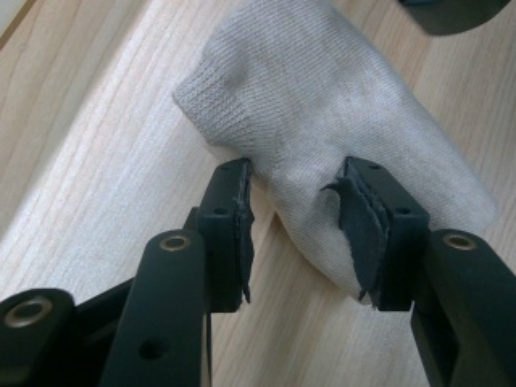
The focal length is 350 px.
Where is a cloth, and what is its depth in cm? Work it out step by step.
Pixel: (294, 97)
Edge pixels: (268, 195), (403, 82)
Apparent size = sqrt((403 - 268)^2 + (195 - 82)^2) = 176 px
Physical size: about 4.9 cm
Depth = focal length * physical size / apparent size = 350 * 4.9 / 176 = 9.7 cm
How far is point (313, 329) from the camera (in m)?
0.119
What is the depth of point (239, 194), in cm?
8.3
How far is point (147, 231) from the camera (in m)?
0.125
